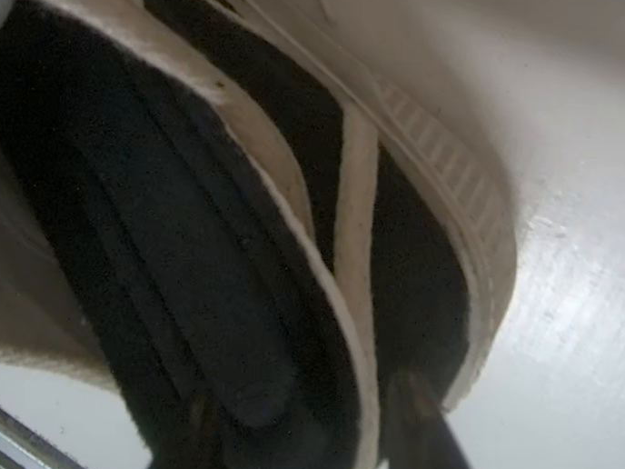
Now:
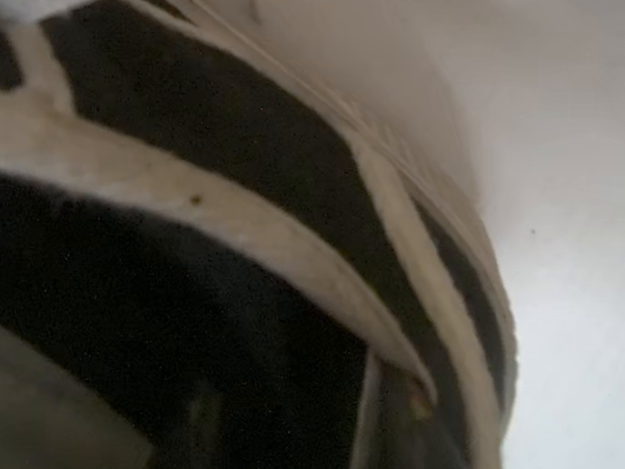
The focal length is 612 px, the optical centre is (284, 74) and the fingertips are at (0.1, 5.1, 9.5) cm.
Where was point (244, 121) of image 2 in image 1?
[270, 76]
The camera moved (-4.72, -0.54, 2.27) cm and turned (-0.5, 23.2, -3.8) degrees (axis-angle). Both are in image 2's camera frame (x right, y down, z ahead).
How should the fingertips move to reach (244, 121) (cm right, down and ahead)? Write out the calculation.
In image 1: (270, 76)
Lens distortion: small
Corrected for the turn = (270, 76) rotated by (0.5, -23.2, 3.8) degrees = (5, 61)
Parallax in x = 5 - 244 = -239 px
Pixels from centre = 5 - 284 = -279 px
Depth = (focal length * move right - pixels from centre * move ahead) / parallax = (612 * (-4.72) - (-279) * 2.27) / (-239) = (-2888.64 - (-633.33)) / (-239) = -2255.31 / (-239) = 9.4 cm
Right of the camera = (x - centre x) * depth / focal length = (244 - 284) * 9.4 / 612 = -0.6 cm
Down from the camera = (y - centre y) * depth / focal length = (121 - 74) * 9.4 / 612 = 0.7 cm
From the fingertips = (right, down, depth) - fingertips = (-0.6, 0.7, 9.4) - (0.1, 5.1, 9.5) = (-0.7, -4.4, -0.1) cm
Between the fingers? no
